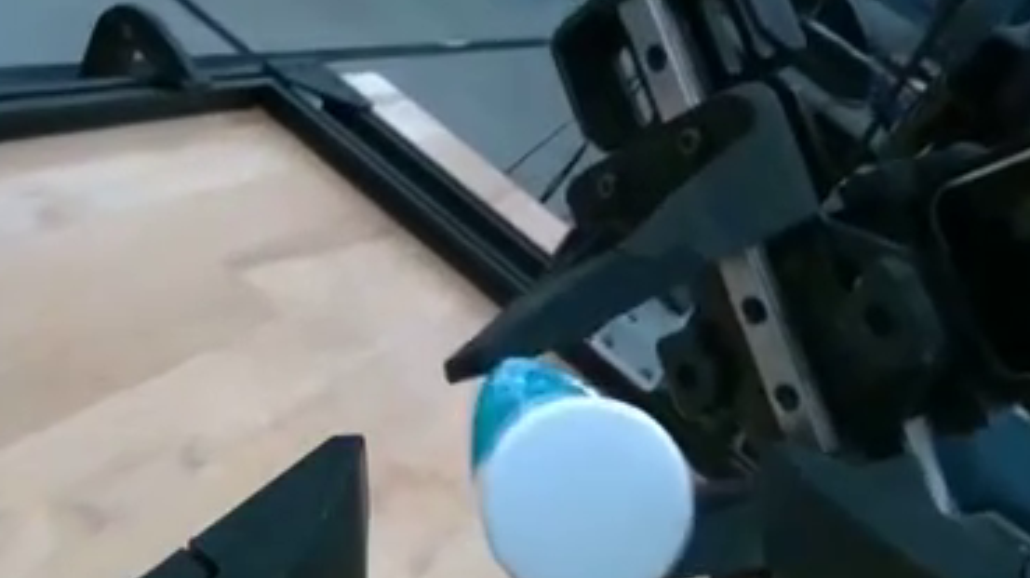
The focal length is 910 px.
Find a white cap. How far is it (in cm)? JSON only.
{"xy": [584, 476], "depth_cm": 10.1}
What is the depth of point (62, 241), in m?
0.429
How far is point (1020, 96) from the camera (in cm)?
22.1
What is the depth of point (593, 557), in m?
0.101
